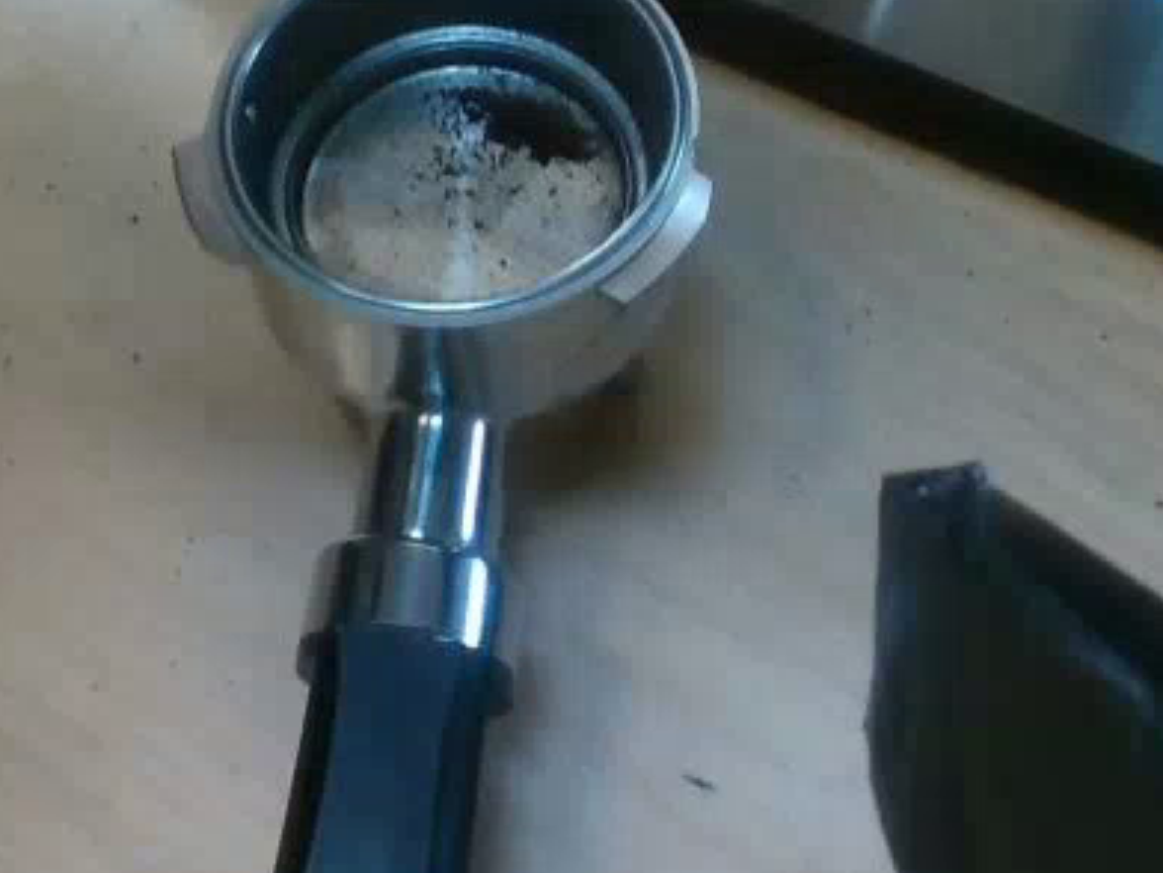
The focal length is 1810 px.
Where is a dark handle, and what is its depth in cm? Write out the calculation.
Pixel: (378, 835)
Endpoints: (299, 766), (475, 794)
Apparent size = √((475 - 299)² + (794 - 766)²) = 178 px
Actual size ≈ 2.0 cm
Depth = focal length · actual size / apparent size = 1810 · 2.0 / 178 = 20.3 cm
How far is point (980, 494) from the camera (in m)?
0.103
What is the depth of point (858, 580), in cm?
24.9
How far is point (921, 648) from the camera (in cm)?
10.5
